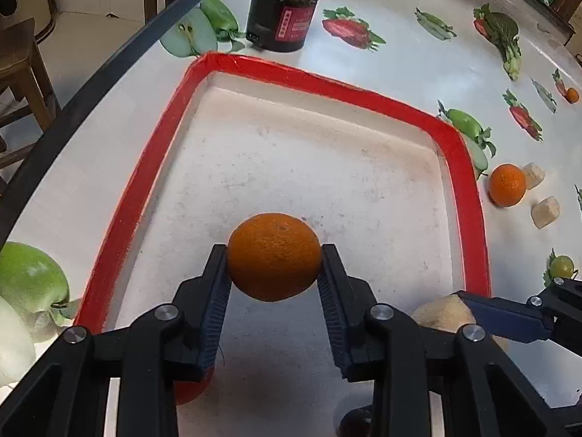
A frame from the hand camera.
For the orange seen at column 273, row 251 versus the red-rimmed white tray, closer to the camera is the orange.
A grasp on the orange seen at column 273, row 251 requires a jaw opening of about 3.4 centimetres.
